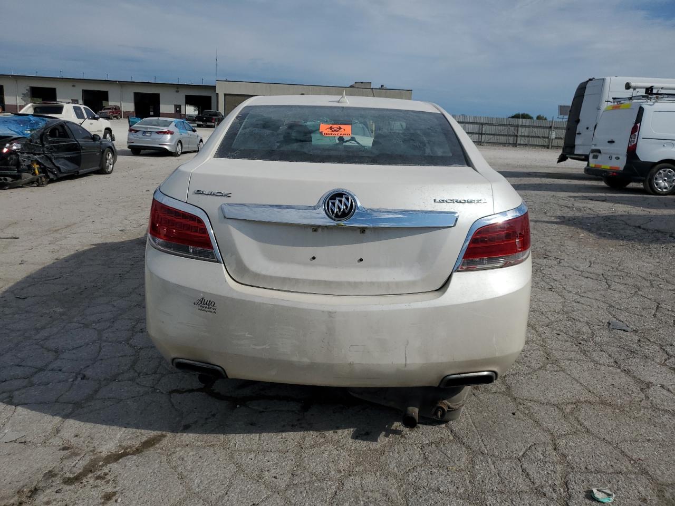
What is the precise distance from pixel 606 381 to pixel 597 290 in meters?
2.13

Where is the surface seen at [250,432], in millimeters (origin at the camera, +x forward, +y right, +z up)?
(2803, -444, -921)

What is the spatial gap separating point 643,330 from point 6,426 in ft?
14.5

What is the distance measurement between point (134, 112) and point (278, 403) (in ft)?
204

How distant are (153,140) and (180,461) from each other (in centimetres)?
1881

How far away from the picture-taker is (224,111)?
53.2 metres

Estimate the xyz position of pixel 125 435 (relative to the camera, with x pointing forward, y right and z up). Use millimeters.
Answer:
(2740, -1061, -914)

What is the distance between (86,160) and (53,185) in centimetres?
130

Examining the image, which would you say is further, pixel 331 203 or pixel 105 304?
pixel 105 304

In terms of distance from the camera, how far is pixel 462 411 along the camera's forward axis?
9.96 ft

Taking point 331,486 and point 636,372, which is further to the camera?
point 636,372

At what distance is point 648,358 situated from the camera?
3.82m

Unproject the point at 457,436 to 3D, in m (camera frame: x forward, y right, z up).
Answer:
(2.80, 0.61, -0.94)

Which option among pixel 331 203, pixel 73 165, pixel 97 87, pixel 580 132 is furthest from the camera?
pixel 97 87

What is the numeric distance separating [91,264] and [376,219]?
14.6 feet

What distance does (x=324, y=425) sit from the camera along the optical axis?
9.48 feet

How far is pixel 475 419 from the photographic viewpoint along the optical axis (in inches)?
116

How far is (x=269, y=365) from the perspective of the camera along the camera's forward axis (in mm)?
2422

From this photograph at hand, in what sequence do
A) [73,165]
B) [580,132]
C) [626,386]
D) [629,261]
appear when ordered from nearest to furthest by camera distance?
1. [626,386]
2. [629,261]
3. [73,165]
4. [580,132]

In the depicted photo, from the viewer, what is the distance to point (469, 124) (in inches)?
1617

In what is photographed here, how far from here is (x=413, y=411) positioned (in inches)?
103

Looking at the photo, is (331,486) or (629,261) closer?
(331,486)

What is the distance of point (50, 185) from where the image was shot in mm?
11992
